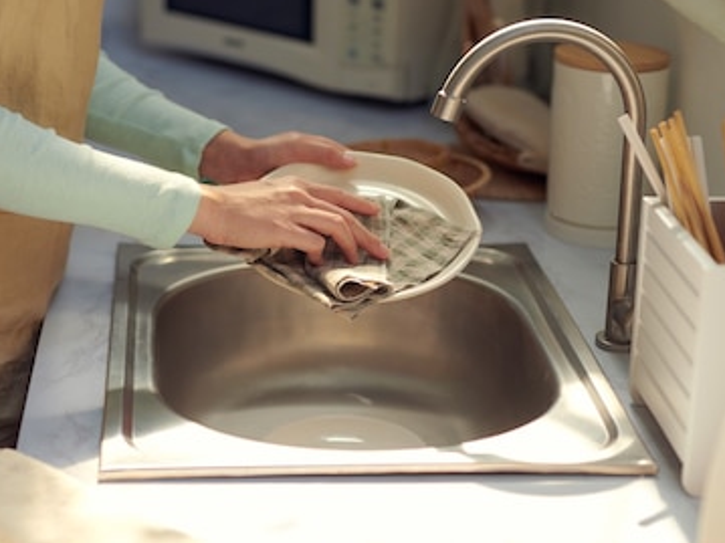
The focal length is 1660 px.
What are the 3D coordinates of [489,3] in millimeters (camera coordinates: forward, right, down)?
(2130, 162, -343)

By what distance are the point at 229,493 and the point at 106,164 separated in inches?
11.1

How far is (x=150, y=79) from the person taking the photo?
92.7 inches

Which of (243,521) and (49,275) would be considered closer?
(243,521)

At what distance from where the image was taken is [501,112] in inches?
76.9

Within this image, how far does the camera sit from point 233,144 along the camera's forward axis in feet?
5.16

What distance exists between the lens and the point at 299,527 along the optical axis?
1113mm

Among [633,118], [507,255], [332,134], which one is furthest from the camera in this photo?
[332,134]

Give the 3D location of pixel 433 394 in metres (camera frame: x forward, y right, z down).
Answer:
(1.68, 0.07, 0.12)

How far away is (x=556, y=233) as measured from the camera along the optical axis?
1744 millimetres

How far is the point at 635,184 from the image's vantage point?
55.8 inches

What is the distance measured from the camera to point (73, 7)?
1391mm

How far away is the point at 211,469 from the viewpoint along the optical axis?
1.18 metres

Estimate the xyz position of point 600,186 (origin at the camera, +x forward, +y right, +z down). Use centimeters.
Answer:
(170, 24, -9)

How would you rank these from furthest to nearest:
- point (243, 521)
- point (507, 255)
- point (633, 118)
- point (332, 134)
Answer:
point (332, 134) → point (507, 255) → point (633, 118) → point (243, 521)

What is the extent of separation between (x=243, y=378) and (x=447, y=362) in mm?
205

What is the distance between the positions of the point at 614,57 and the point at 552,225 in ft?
1.35

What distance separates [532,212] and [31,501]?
2.85 ft

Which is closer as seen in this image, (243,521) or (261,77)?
(243,521)

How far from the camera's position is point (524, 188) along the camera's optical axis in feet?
6.18

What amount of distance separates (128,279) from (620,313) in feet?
1.55

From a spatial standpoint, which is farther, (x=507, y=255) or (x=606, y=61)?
(x=507, y=255)

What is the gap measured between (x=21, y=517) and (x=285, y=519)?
0.58 ft
